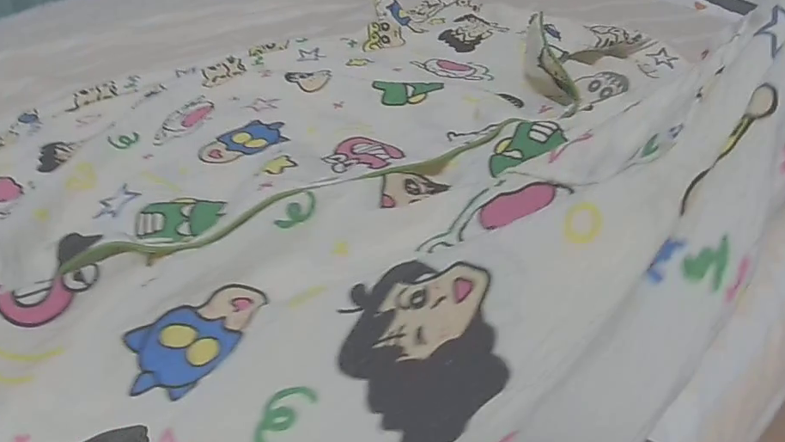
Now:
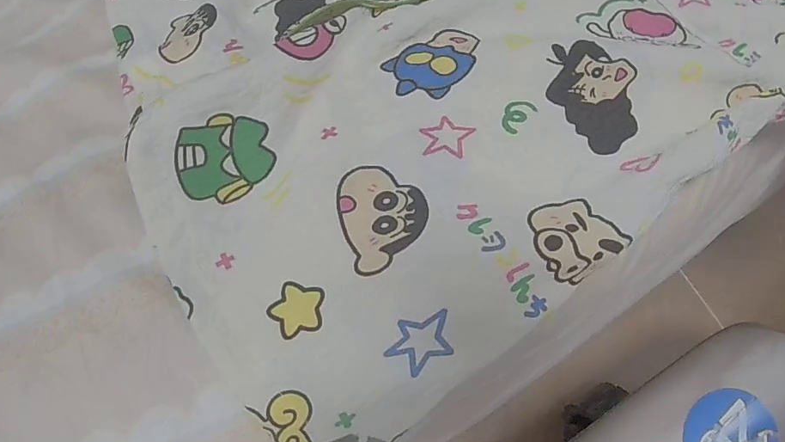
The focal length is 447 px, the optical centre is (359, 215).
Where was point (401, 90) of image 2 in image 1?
[136, 387]
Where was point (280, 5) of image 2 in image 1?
[64, 242]
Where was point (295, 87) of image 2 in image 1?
[6, 362]
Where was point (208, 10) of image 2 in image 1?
out of view
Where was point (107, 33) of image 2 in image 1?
out of view
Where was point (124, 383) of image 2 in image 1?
out of view
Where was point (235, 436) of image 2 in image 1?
out of view
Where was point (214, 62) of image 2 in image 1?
out of view
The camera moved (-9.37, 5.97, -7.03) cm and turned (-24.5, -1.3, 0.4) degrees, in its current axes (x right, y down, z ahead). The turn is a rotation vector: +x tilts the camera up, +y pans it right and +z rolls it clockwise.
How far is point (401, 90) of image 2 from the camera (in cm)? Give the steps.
Same point in image 1: (136, 387)
Lens distortion: too large to triangulate
Estimated depth ~ 21.9 cm
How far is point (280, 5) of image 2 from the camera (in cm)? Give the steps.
Same point in image 1: (64, 242)
Lens distortion: too large to triangulate
Estimated depth ~ 25.6 cm
